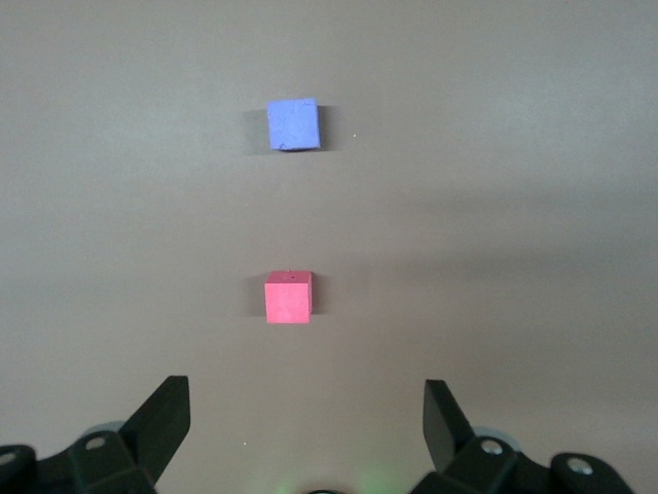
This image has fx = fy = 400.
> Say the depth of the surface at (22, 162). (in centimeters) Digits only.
57.2
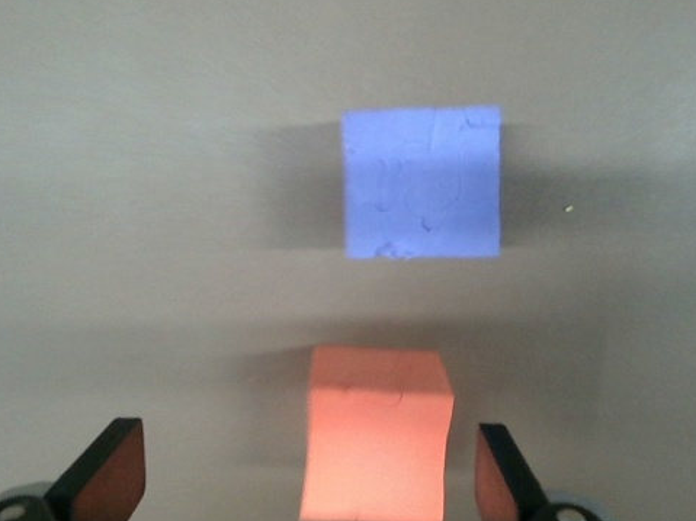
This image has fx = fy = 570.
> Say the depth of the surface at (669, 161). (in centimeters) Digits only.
27.8
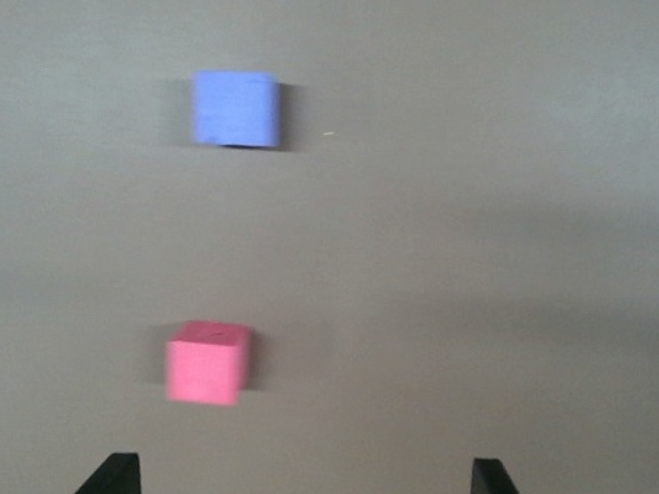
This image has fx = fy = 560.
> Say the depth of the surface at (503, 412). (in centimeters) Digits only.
57.1
